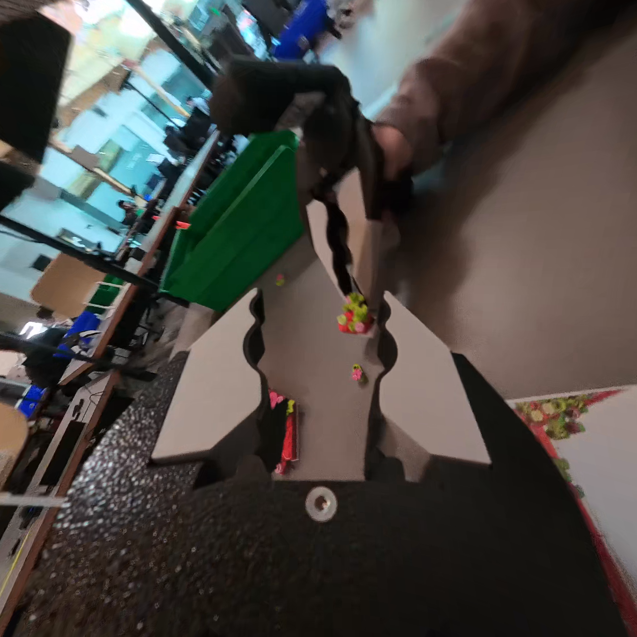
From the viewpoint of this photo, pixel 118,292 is 168.9 cm away.
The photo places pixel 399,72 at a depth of 49.3 cm.
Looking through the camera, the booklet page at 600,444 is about 12.2 cm away.
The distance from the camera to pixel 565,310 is 15.3 cm.
